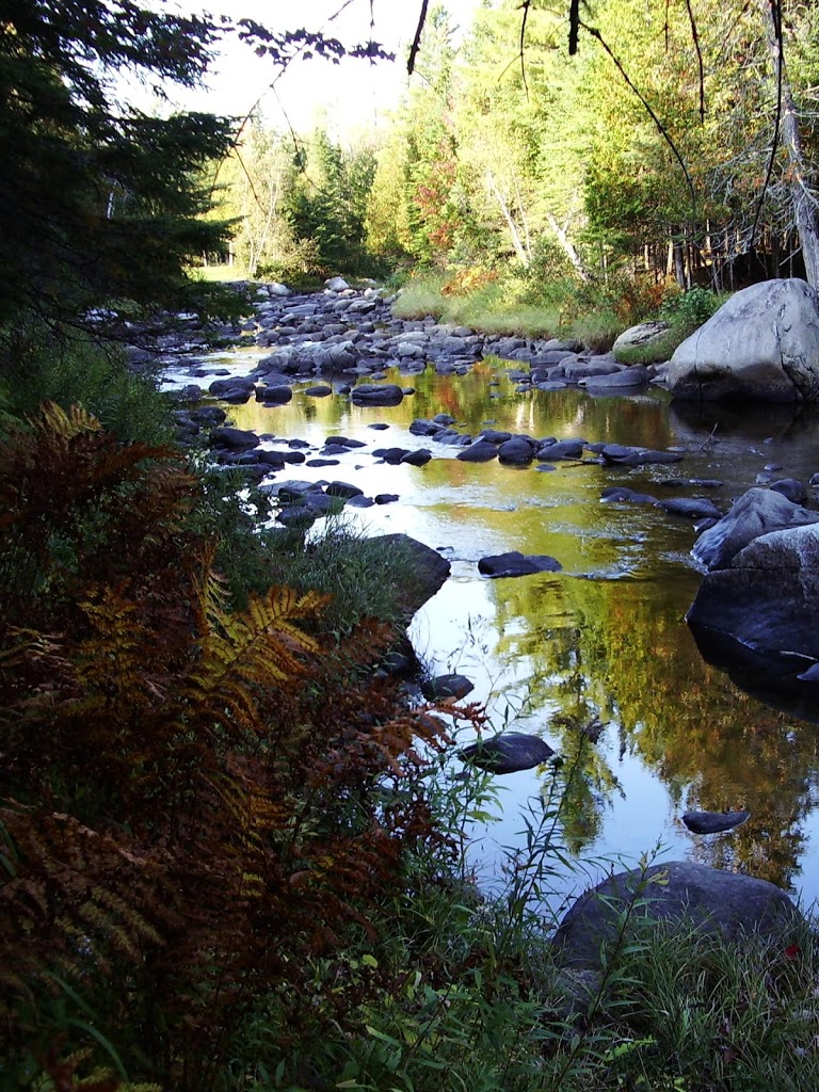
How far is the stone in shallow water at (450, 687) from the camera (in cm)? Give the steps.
Opposite edges: (421, 689), (473, 685)
Real size ≈ 32.4 cm
Size in the image = sqrt((473 - 421)^2 + (689 - 685)^2) = 52 px
Focal length ≈ 1010 px
Distance = focal length * real size / size in the image = 1010 * 32.4 / 52 = 629.3 cm
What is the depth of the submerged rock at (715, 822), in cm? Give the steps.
Opposite edges: (681, 816), (749, 816)
Real size ≈ 34.4 cm
Size in the image = 749 - 681 = 68 px
Distance = focal length * real size / size in the image = 1010 * 34.4 / 68 = 510.9 cm
